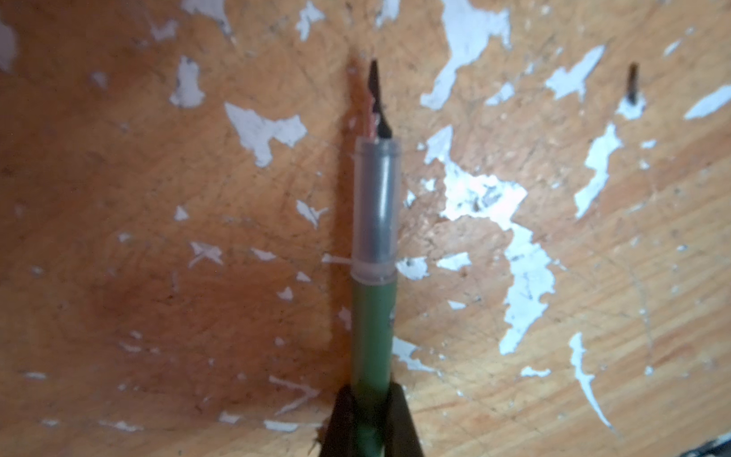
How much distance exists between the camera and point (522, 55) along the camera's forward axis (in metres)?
0.069

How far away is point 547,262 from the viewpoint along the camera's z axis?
8.8 cm

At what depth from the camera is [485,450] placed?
0.114 m

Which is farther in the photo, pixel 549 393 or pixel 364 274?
pixel 549 393

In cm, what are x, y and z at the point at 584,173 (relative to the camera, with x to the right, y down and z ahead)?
(5.8, -1.4, 8.0)

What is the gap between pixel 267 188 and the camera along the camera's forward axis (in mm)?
73

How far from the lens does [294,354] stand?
3.52 inches

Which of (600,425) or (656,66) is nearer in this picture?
(656,66)

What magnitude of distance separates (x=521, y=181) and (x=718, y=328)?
0.098 meters

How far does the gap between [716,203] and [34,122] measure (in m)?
0.174

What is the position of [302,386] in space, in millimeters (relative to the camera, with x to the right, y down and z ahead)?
(-19, 46, 94)

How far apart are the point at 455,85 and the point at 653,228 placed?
0.241 ft

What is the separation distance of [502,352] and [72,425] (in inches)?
5.24

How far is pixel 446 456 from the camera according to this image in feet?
0.369

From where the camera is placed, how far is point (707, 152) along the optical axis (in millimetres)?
82

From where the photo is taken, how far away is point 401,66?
67 mm

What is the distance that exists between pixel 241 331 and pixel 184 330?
15mm

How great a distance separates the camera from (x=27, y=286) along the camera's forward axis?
0.244 ft

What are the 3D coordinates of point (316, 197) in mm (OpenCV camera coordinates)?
(-12, -7, 74)

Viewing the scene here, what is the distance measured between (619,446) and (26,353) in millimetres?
204

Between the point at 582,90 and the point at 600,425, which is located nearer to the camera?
the point at 582,90
